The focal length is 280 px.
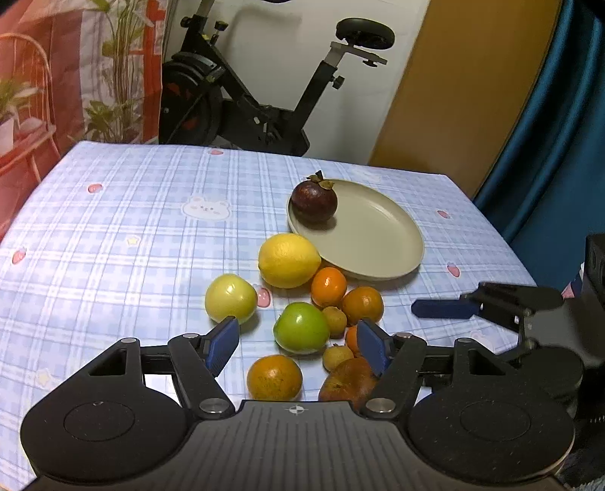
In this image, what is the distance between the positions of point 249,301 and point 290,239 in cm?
7.3

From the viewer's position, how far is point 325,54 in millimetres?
973

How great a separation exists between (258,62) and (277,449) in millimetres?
1379

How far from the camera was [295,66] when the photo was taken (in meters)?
1.039

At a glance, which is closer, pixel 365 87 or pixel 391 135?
pixel 391 135

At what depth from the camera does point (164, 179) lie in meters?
0.369

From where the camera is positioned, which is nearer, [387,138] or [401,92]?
[401,92]

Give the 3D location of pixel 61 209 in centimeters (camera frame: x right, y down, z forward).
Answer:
(-31.9, -6.2, 28.0)

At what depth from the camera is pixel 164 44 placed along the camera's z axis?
96.0 cm

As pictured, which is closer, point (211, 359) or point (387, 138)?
point (211, 359)

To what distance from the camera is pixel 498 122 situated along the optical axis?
0.486 m

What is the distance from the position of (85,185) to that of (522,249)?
868 millimetres

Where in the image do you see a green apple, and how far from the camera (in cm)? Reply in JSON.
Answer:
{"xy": [301, 328], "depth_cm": 21.8}

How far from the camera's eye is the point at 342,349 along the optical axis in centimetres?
23.1

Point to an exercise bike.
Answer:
[272, 121]

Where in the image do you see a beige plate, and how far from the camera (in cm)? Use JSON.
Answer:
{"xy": [377, 234], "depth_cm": 37.6}

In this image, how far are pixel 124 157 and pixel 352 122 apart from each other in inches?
40.87

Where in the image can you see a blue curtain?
[548,132]

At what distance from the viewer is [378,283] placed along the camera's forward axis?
0.322 metres

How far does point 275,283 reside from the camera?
0.878 ft

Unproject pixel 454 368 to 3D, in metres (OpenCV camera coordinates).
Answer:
(0.048, 0.034, 0.070)

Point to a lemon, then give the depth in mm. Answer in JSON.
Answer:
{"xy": [289, 259], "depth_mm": 258}

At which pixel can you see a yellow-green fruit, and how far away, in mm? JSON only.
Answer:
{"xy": [230, 298], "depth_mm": 221}
